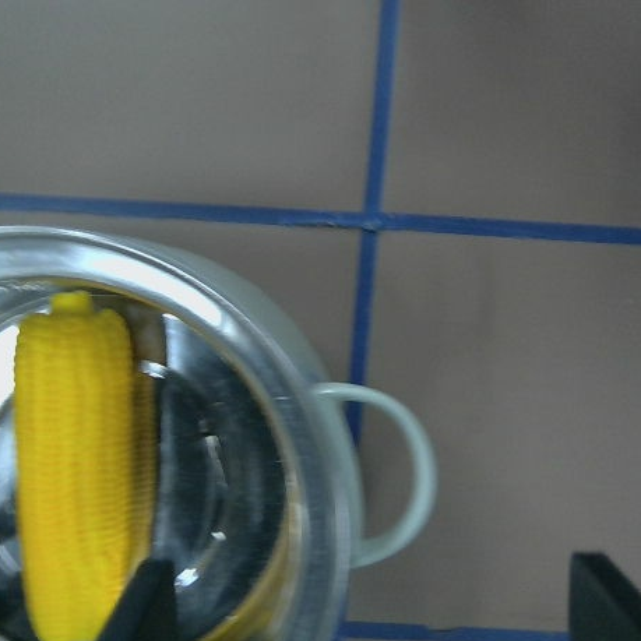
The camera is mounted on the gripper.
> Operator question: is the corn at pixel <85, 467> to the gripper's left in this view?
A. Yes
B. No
A. Yes
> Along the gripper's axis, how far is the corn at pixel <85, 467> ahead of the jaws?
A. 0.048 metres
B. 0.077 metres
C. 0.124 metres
C. 0.124 metres
